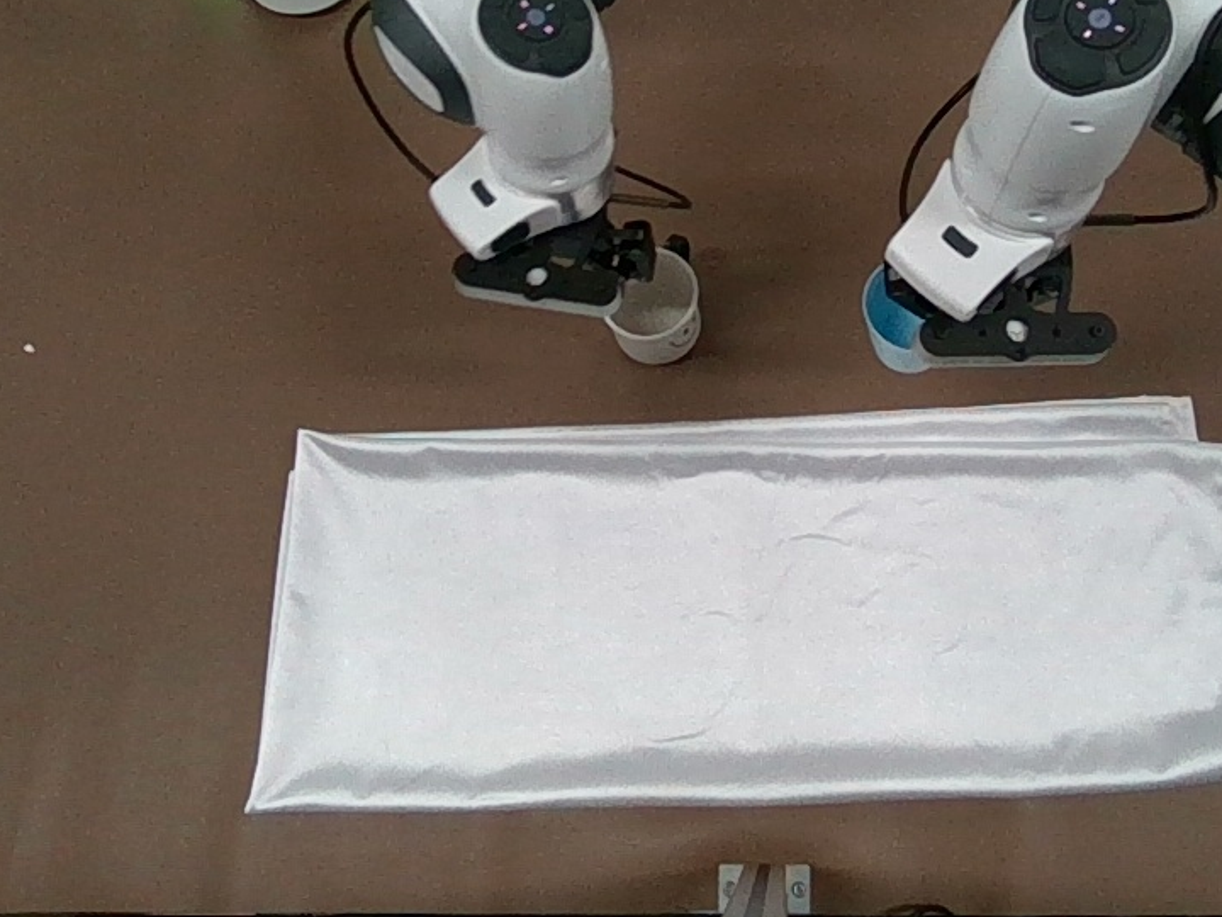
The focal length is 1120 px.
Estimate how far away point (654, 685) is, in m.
1.01
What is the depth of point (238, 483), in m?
1.09
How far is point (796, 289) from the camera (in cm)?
114.7
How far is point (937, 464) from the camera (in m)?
1.06
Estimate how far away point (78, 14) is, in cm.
128.7
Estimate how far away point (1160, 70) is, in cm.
51.7
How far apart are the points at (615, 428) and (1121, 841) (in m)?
0.58
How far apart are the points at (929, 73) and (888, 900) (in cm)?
82.7
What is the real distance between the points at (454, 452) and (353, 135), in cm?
39.3
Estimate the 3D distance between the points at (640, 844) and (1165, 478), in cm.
58.2
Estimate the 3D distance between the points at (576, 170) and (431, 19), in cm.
12.9
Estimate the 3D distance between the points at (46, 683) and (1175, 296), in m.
1.14
